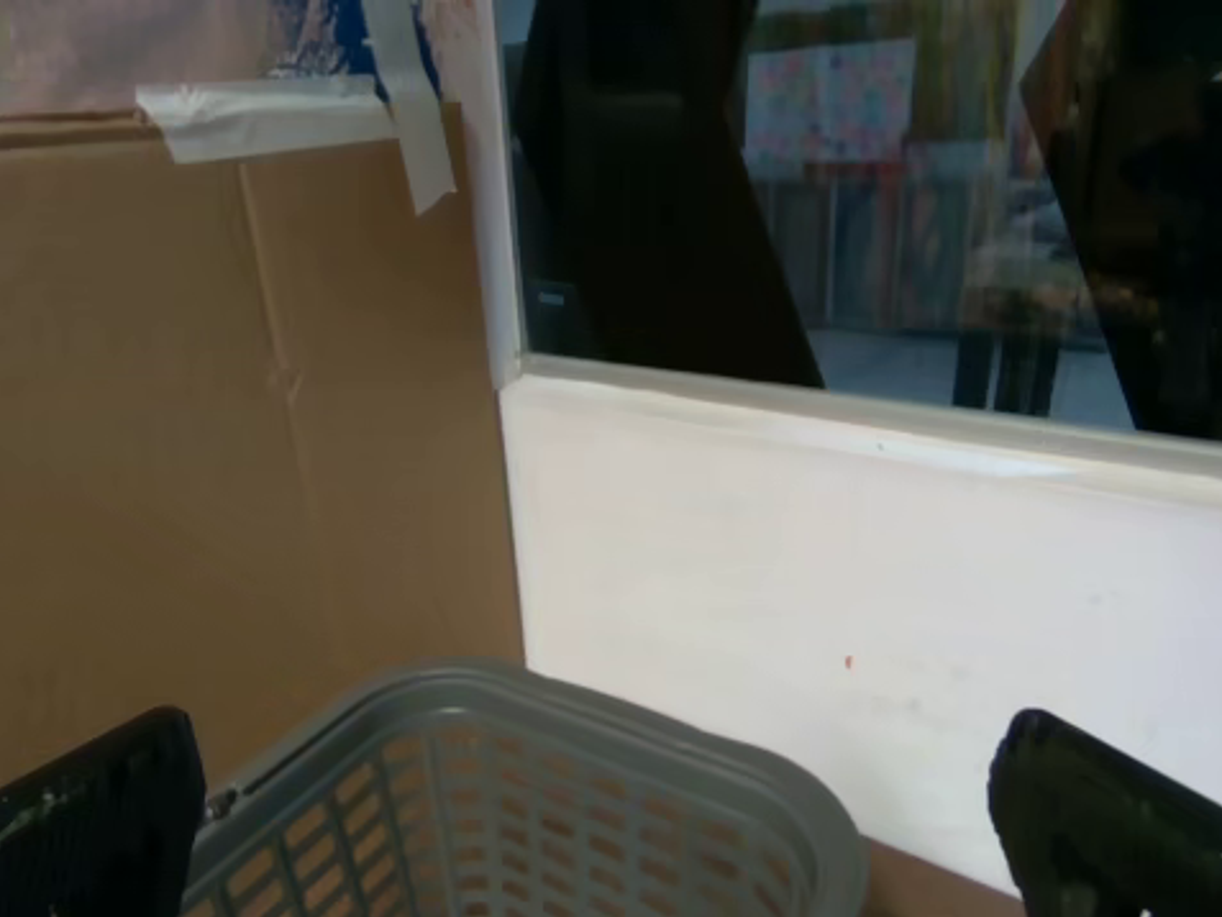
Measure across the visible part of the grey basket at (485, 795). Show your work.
Real span ≈ 30.1 cm
Edges: (226, 791), (826, 791)
Apparent span = 826 - 226 = 600 px
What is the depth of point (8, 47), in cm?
43.4
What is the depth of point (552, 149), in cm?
73.9
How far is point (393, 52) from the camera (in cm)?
63.5
